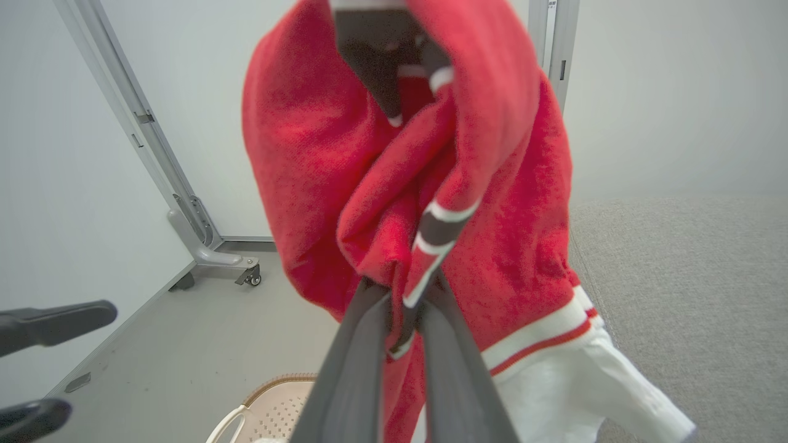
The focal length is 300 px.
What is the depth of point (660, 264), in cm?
30.3
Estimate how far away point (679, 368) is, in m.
0.22
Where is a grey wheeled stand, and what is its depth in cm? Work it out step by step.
Pixel: (206, 256)
Endpoints: (174, 228), (260, 281)
Size in pixels = sqrt((260 - 174)^2 + (281 - 228)^2) = 101 px
Actual size ≈ 28.9 cm
Distance = focal length * actual size / size in pixels = 300 * 28.9 / 101 = 85.8 cm
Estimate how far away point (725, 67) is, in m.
0.51
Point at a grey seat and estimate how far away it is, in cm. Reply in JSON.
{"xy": [679, 259], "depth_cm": 30.0}
